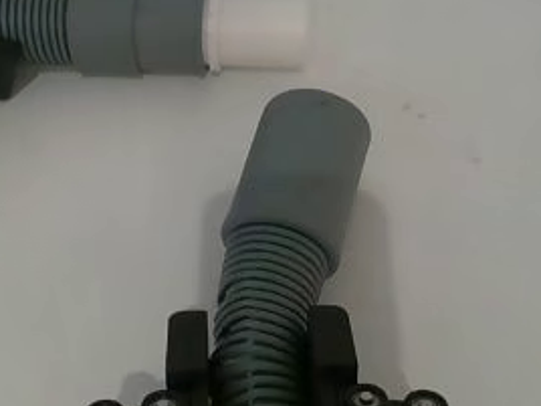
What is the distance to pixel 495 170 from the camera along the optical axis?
0.19 metres

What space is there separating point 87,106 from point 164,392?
0.09 metres

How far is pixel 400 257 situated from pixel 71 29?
0.10 m

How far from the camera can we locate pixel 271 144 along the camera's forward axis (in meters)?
0.18

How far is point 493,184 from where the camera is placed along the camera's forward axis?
185 millimetres

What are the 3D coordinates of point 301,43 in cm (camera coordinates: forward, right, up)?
(19.9, 0.7, 3.9)

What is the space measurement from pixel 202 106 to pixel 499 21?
80mm

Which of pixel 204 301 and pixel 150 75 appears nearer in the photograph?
pixel 204 301

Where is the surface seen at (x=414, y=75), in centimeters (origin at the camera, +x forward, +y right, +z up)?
(20.4, 3.6, 3.2)

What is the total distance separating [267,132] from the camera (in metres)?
0.18

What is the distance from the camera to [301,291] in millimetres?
168

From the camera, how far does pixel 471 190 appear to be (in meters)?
0.18

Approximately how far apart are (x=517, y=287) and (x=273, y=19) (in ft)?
0.28

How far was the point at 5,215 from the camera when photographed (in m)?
0.19

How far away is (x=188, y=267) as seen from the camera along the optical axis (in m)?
0.18

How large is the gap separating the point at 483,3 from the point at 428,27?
1.7 centimetres

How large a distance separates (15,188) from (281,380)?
8.6cm

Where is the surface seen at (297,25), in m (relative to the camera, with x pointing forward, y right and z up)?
(0.197, 0.006, 0.043)

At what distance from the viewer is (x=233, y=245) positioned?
0.17 m
